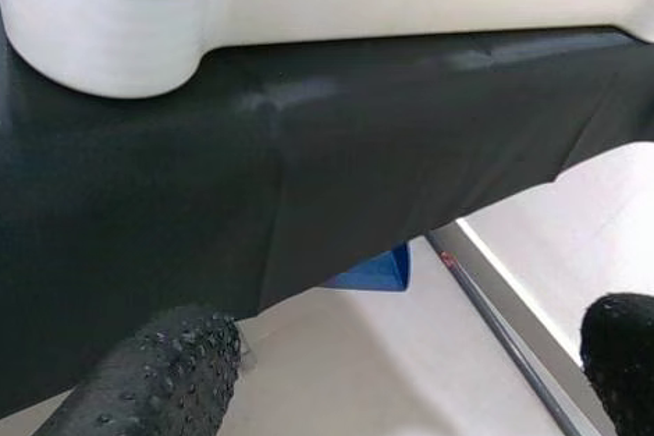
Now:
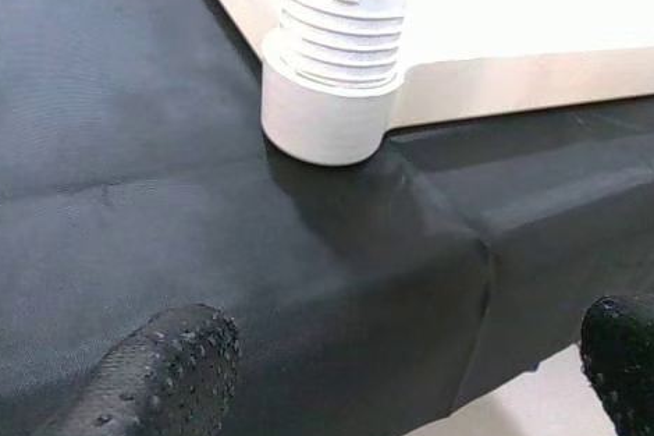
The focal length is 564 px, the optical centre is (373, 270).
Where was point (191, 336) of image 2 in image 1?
on the gripper
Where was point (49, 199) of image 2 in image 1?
out of view
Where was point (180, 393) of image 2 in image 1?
on the gripper
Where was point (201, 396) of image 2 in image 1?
on the gripper
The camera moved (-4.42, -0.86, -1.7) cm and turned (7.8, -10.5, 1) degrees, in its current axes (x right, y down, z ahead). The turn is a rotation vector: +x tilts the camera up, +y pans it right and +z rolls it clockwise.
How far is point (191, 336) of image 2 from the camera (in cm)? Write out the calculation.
Match in image 1: it moves with the camera, so can't triangulate
Depth by eye ≈ 8.1 cm
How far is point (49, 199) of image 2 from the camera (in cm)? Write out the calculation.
Match in image 1: out of view, so can't triangulate
Depth by eye ≈ 20.1 cm
